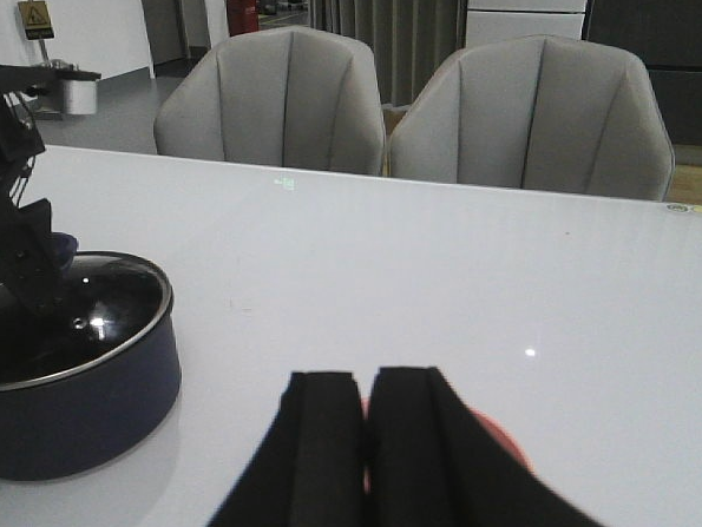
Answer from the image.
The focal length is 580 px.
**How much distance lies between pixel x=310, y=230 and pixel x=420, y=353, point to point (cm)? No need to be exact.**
about 27 centimetres

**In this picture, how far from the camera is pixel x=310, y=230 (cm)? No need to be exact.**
about 72 centimetres

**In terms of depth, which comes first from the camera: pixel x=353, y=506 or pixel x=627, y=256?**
pixel x=353, y=506

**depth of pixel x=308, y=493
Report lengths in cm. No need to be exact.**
about 8 centimetres

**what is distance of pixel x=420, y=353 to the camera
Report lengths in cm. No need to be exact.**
about 50 centimetres

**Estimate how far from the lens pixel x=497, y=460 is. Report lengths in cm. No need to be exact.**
about 8 centimetres

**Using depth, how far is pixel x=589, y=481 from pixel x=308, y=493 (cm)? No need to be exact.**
about 36 centimetres

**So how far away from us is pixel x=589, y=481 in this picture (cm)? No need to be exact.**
about 38 centimetres

